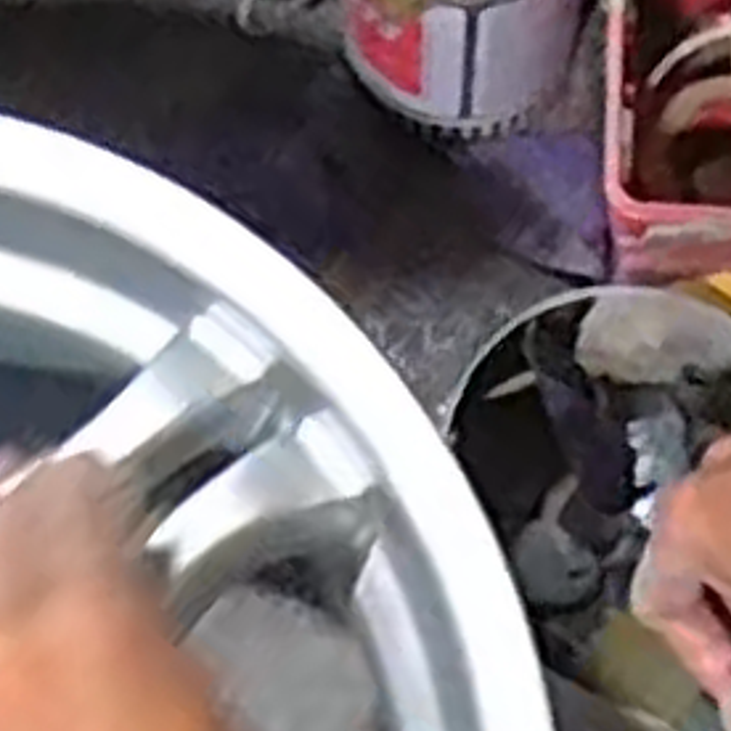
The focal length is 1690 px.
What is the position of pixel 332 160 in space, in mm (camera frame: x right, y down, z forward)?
(-15, -92, 759)

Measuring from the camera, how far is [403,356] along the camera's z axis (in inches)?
28.97

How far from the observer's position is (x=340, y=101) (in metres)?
0.75

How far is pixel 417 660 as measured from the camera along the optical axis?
51.7cm

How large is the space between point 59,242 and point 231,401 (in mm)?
75

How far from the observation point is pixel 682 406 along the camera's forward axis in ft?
2.23

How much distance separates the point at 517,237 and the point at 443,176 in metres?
0.04

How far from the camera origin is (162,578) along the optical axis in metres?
0.49

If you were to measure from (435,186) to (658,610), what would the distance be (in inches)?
10.60

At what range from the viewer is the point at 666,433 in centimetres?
67.8

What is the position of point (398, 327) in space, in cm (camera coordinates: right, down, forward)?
(1.5, -1.7, 74.4)

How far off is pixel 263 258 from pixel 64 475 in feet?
0.30

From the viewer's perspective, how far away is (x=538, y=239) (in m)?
0.73

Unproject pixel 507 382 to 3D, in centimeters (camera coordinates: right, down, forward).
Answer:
(5.6, 0.7, 66.6)

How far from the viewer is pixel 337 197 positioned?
75.7 centimetres

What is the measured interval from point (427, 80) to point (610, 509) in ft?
0.64

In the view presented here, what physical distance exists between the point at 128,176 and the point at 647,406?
258 millimetres

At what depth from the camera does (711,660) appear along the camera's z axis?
546 millimetres
